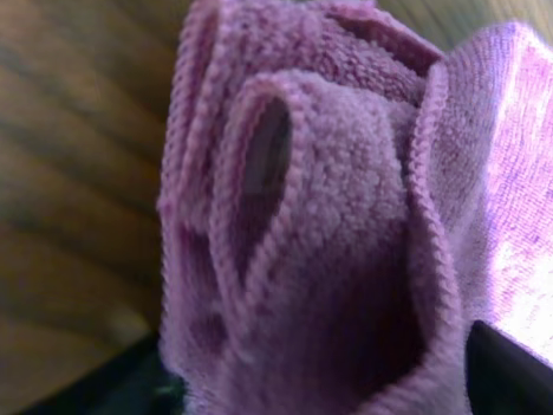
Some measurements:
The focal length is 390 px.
How far left or right of the fingertips is the cloth @ (443, 164)? (in centimeters) Reply in plain English. Answer: The left-right offset of the cloth @ (443, 164) with respect to the end effector is 2.9cm right.
Along the gripper frame's vertical axis, how far is the cloth @ (443, 164) from where the gripper points? (in centimeters) Reply in plain English. Answer: In the gripper's frame, the cloth @ (443, 164)'s up/down displacement from the approach line is 4.1cm up.
What's the along-axis gap between the gripper tips and the cloth @ (443, 164)? (in centimeters) Reply in plain English. Answer: Depth-wise, along the approach, the cloth @ (443, 164) lies in front of the fingers by 1.4cm.
